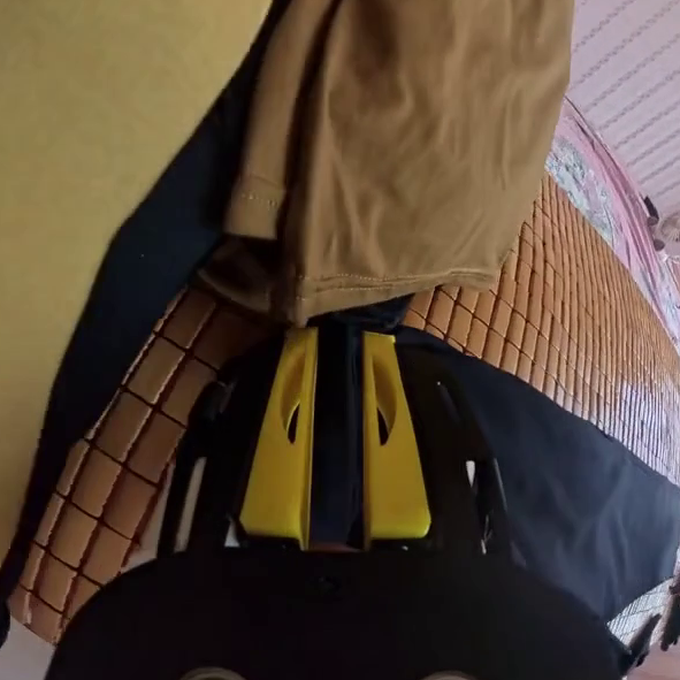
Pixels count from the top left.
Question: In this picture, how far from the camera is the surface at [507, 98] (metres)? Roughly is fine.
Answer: approximately 0.13 m

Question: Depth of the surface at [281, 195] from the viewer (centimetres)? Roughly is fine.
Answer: approximately 9 cm

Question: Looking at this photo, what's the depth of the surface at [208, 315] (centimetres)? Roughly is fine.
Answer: approximately 19 cm

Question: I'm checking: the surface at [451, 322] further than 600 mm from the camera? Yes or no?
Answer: no

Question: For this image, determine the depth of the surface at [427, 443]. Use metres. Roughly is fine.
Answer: approximately 0.08 m

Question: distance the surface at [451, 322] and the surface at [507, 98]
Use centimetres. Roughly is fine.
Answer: approximately 18 cm

